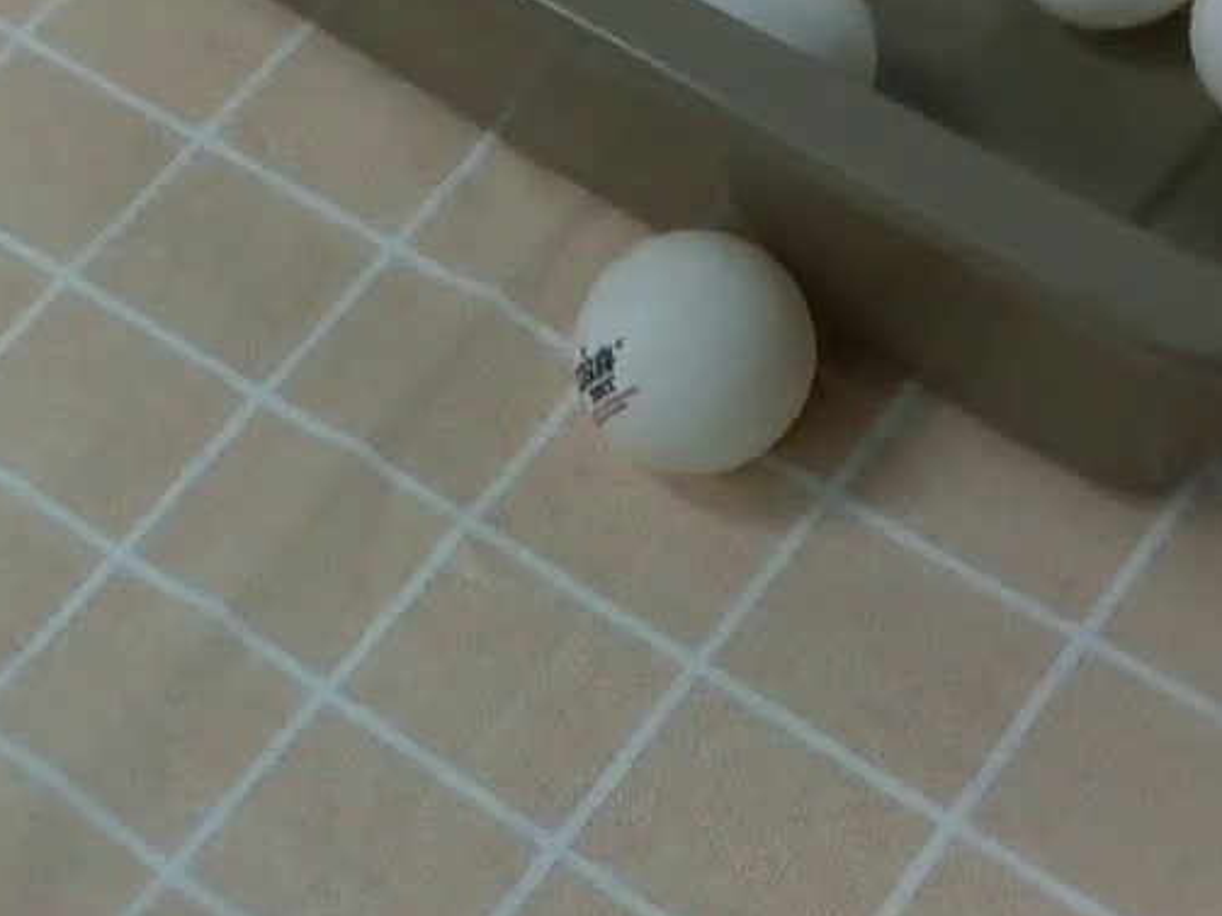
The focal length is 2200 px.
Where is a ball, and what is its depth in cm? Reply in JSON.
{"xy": [698, 346], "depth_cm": 35.4}
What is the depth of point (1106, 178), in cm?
40.1
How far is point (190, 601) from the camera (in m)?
0.382
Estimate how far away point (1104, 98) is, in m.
0.409
